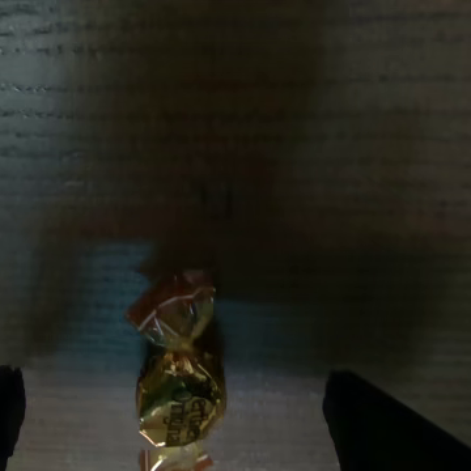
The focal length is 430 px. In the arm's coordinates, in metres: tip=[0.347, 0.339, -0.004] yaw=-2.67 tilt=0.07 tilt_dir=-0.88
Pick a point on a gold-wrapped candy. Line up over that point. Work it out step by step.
Gold-wrapped candy: pixel (179, 380)
Going straight down, the gripper lands at: (180, 370)
Gap right in the image ≈ 0.000 m
Gap up in the image ≈ 0.005 m (measured parallel to the ground, though from here the point appears below the landing spot)
Image right, in the arm's axes = (cos(yaw), sin(yaw)) = (cos(-2.67), sin(-2.67)) = (-0.891, -0.454)
Image up, in the arm's axes = (-sin(yaw), cos(yaw)) = (0.454, -0.891)
Move = gap right * image right + gap up * image up = 0.000 * (-0.891, -0.454) + 0.005 * (0.454, -0.891) = (0.002, -0.004) m
Target = tip + move = (0.347, 0.339) + (0.002, -0.004) = (0.349, 0.335) m
Length of the move = sqrt(0.002^2 + (-0.004)^2) = 0.004 m
Already lined up (within 0.02 m)? 0.004 < 0.02, so yes
